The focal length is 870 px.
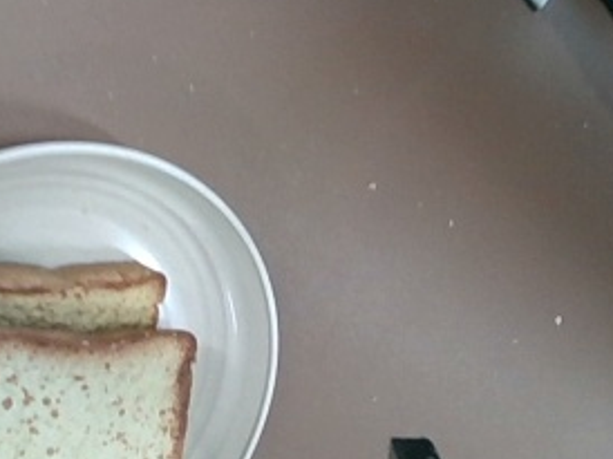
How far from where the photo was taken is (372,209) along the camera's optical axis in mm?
424

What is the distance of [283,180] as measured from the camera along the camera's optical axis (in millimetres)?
387

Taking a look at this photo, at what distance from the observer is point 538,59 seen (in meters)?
0.46

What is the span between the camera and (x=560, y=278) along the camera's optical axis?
1.735 ft

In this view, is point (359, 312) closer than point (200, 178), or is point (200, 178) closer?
point (200, 178)

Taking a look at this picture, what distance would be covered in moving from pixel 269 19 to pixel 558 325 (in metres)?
0.28

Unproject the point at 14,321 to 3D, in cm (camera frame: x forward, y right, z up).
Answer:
(30.3, -10.3, -3.2)

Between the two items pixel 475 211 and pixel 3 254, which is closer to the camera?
pixel 3 254

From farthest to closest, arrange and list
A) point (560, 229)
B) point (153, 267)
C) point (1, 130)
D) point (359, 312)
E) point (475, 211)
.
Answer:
point (560, 229) → point (475, 211) → point (359, 312) → point (153, 267) → point (1, 130)

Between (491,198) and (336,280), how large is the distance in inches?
4.13

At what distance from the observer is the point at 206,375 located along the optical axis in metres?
0.39

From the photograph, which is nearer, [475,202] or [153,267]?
[153,267]

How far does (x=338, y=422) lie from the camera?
0.45 metres

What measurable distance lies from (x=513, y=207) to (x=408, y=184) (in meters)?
0.08

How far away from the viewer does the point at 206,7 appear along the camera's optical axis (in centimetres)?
33.9

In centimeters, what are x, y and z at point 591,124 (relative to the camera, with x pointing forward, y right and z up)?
(50.4, 16.0, 6.1)

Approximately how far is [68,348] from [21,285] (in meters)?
0.03

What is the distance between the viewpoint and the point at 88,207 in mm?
323

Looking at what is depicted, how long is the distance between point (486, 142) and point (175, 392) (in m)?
0.21

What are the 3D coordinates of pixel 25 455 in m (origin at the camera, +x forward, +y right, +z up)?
(0.294, -0.095, -0.076)

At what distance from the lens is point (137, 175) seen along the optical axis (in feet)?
1.06

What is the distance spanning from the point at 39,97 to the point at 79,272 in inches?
2.67

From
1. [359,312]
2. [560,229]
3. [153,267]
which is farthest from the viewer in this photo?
[560,229]
